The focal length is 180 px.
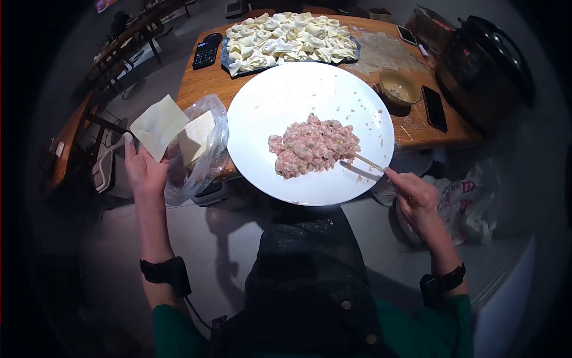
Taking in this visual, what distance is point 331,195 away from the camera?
31.2cm

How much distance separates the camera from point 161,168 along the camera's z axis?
0.23 m

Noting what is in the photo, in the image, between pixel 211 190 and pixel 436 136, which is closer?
pixel 436 136

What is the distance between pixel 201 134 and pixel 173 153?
84 millimetres

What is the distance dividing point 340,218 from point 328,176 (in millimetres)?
173

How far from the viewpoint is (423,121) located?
40.0 cm

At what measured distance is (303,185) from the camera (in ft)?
1.06

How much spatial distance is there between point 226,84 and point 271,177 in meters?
0.30

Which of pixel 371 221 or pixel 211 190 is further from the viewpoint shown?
pixel 371 221

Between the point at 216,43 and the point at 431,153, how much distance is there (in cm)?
100.7

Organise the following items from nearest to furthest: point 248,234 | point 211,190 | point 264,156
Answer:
point 264,156 → point 211,190 → point 248,234

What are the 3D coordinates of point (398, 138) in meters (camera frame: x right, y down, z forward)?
(0.230, -0.113, 0.382)

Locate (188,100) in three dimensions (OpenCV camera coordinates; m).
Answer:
(-0.294, -0.222, 0.371)

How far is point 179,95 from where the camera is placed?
38.2cm

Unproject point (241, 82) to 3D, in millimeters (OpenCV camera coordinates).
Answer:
(-156, -270, 402)

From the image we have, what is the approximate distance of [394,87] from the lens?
0.40 metres

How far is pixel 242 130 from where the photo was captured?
0.34m

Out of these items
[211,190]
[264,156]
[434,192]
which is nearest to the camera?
[434,192]

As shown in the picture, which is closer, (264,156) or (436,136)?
(264,156)

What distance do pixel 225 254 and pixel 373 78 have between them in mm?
1111

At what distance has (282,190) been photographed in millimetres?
314

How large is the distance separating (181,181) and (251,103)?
228mm

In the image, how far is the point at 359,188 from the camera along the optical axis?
1.044 feet
